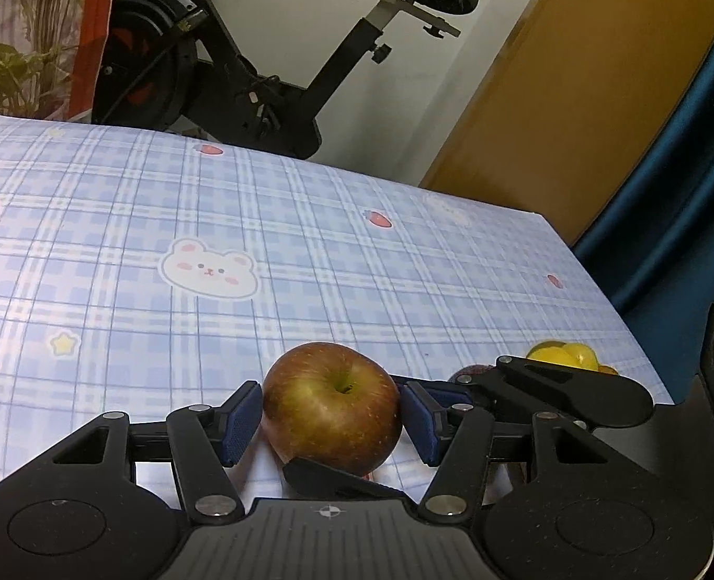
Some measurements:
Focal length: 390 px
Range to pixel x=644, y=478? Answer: Pixel x=644, y=478 sits about 0.057 metres away.
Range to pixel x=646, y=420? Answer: Pixel x=646, y=420 sits about 0.125 metres away.
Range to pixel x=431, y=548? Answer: Pixel x=431, y=548 sits about 0.049 metres away.
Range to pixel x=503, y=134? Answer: Pixel x=503, y=134 sits about 0.586 metres away.
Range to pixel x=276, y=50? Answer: Pixel x=276, y=50 sits about 1.052 metres away.
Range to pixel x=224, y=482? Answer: Pixel x=224, y=482 sits about 0.066 metres away.
